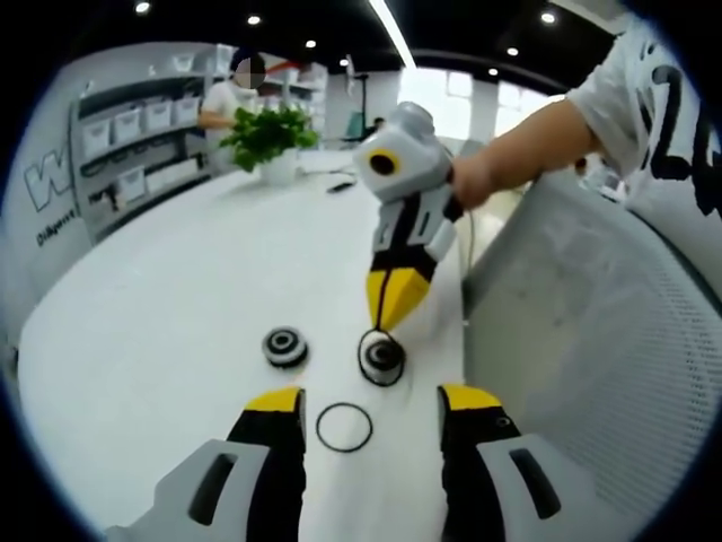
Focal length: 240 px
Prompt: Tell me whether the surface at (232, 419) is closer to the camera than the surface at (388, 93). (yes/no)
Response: Yes.

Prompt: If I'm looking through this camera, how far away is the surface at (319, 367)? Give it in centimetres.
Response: 20.5 cm.

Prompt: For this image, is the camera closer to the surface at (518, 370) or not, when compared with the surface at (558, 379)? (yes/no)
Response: No.

